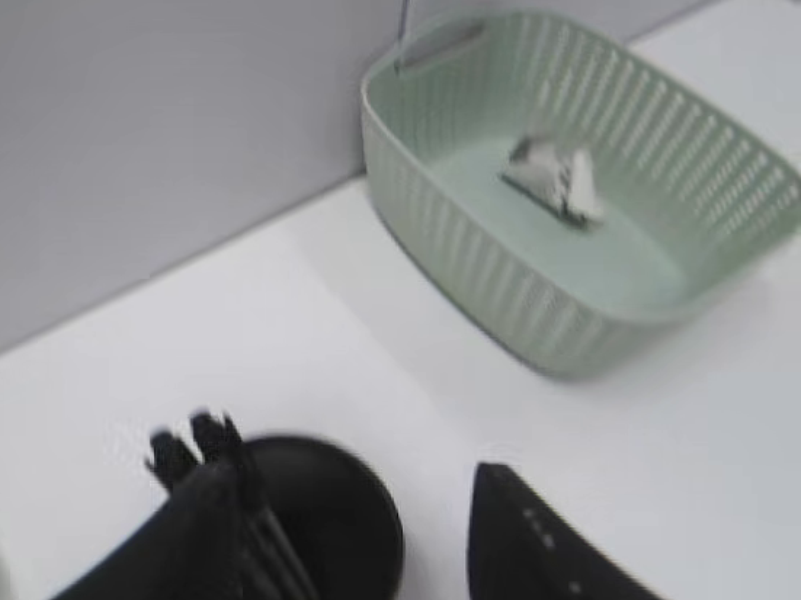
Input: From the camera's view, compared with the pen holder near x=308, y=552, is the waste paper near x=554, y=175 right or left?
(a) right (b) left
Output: a
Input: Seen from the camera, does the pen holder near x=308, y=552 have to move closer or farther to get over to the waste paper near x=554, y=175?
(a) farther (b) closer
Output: a
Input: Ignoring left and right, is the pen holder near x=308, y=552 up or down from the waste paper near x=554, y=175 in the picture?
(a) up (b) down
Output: b
